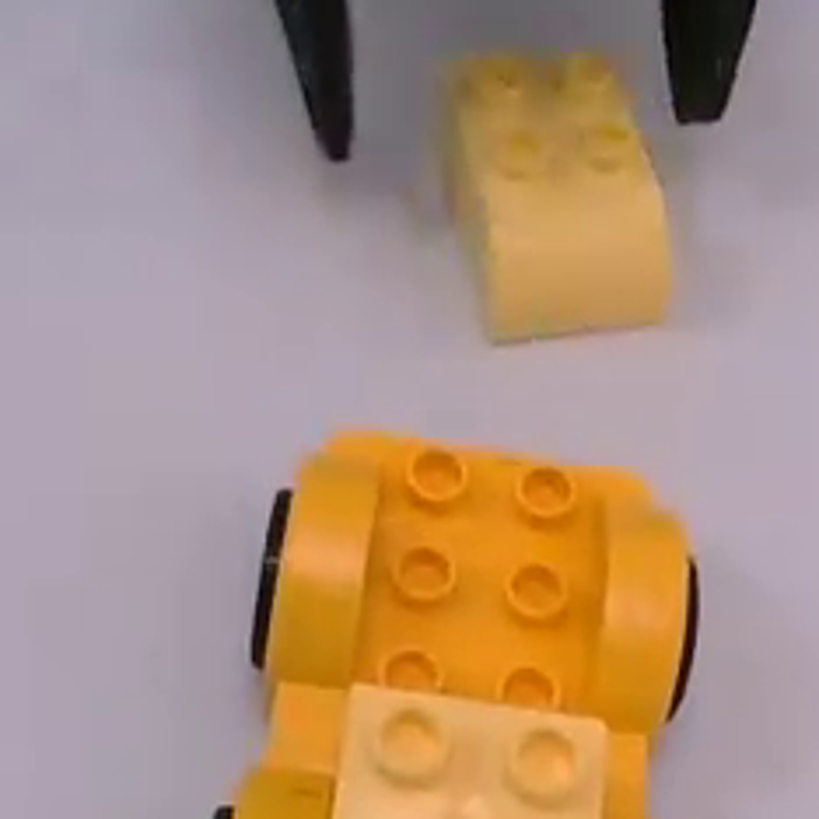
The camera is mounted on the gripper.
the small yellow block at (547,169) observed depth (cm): 23.3
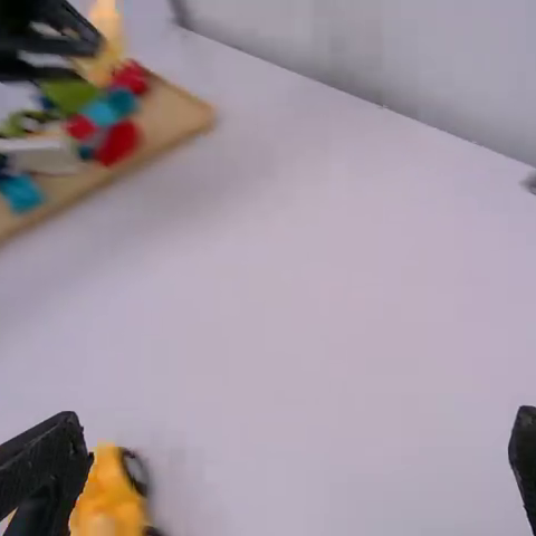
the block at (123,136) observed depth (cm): 50.4
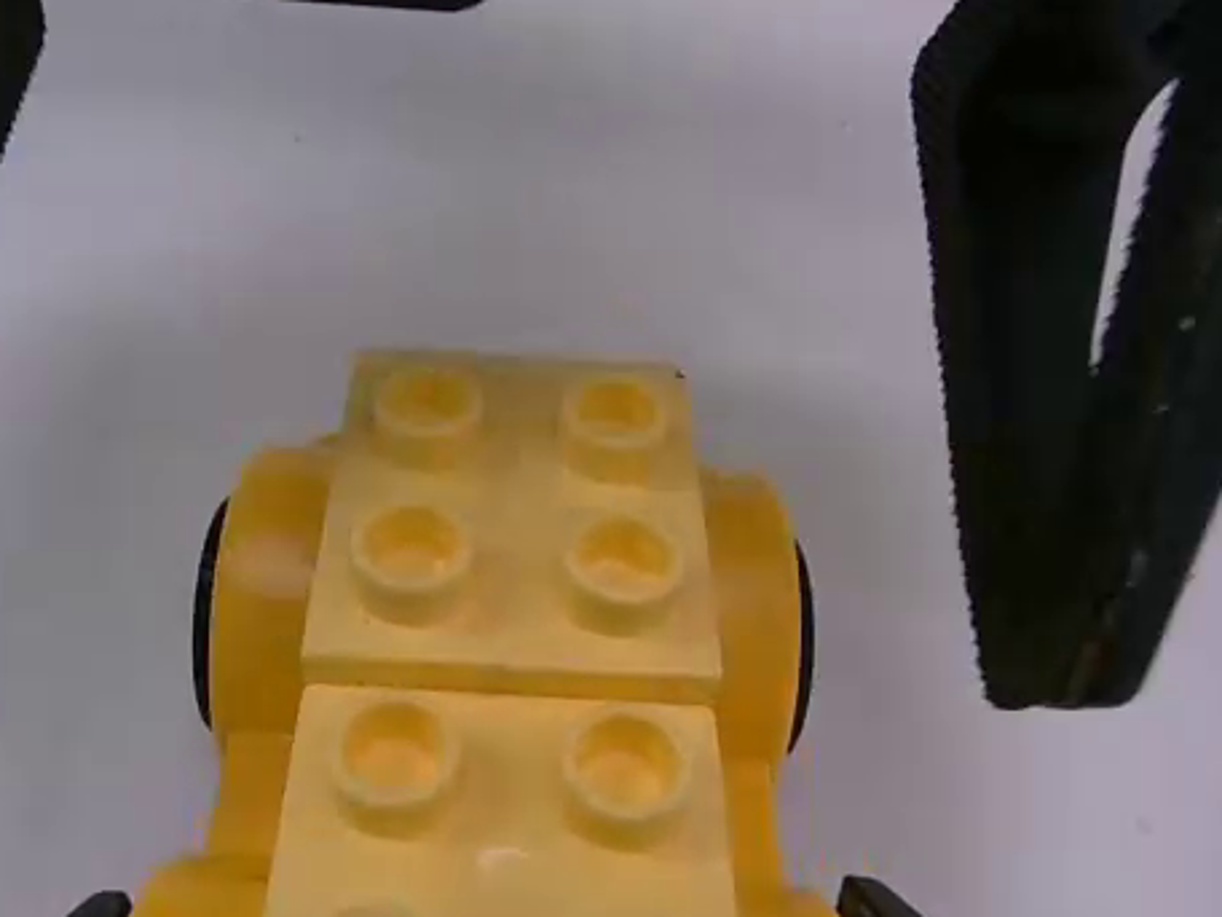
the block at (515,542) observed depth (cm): 8.6
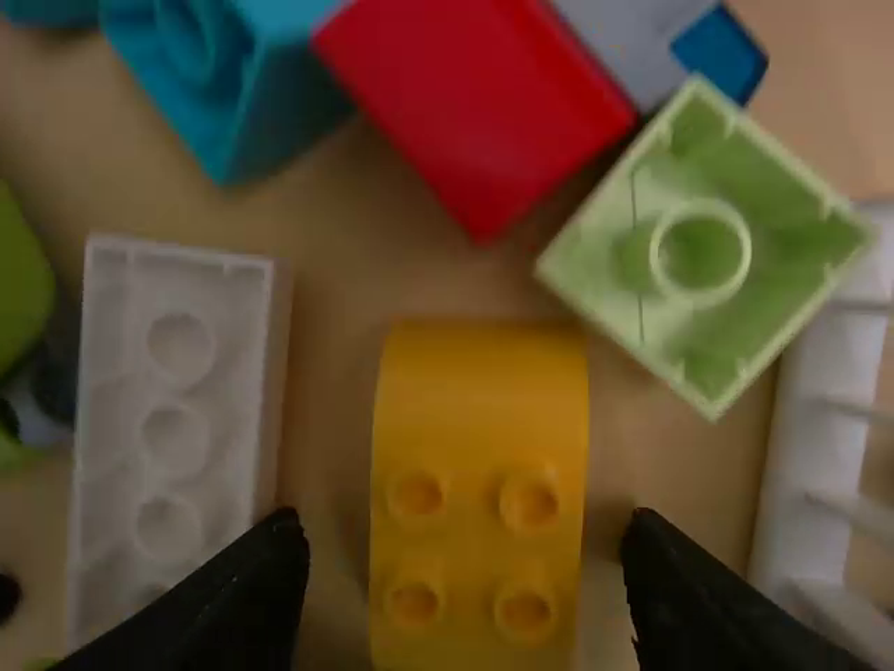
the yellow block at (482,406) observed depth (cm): 7.9
